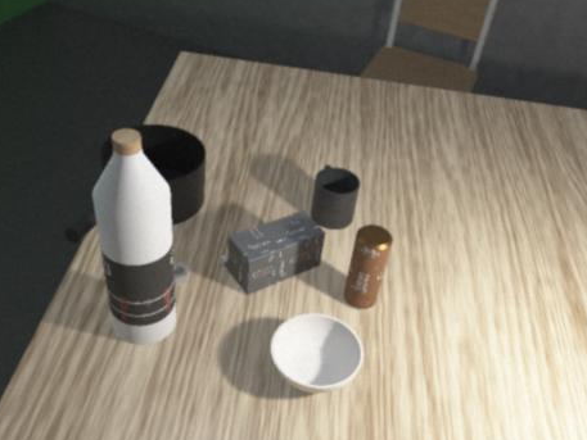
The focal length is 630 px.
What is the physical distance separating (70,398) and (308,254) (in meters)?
0.400

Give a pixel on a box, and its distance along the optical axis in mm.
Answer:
(275, 252), 935 mm

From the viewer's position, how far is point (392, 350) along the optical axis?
90.4 centimetres

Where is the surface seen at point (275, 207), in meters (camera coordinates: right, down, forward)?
(-0.032, -0.023, 1.131)

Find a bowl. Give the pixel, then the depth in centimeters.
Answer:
[316, 353], 88.3 centimeters

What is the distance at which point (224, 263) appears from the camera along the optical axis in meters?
0.990

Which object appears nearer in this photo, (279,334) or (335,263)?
(279,334)

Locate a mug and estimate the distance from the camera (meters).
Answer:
(333, 204), 1.063 meters

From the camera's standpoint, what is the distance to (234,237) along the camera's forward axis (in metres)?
0.949

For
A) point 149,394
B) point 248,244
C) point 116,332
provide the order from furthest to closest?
point 248,244, point 116,332, point 149,394

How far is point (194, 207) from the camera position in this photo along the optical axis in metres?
1.080

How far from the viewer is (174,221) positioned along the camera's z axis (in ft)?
3.486

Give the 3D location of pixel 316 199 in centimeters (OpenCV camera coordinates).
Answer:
(4.0, -3.5, 108.0)

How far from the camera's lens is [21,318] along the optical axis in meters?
2.042

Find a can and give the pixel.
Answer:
[367, 266]

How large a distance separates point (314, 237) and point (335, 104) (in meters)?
0.549

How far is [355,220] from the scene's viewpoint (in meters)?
1.125

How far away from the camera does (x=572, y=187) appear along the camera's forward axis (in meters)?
1.272

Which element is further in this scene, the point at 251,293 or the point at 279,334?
the point at 251,293

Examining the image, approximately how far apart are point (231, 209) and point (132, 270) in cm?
35.6

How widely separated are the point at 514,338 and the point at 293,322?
348 millimetres
